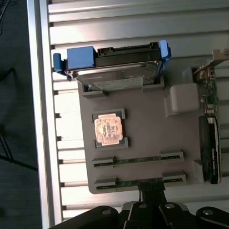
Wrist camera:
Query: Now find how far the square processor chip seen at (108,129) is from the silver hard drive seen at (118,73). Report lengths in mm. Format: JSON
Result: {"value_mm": 137}
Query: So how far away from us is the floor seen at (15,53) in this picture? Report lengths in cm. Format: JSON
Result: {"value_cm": 129.0}
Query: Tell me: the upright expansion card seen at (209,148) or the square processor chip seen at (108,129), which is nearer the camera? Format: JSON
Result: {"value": "upright expansion card"}
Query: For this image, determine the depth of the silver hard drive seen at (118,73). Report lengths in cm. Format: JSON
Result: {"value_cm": 23.6}
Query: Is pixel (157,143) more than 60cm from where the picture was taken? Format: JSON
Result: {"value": false}
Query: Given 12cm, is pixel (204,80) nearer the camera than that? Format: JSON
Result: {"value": false}
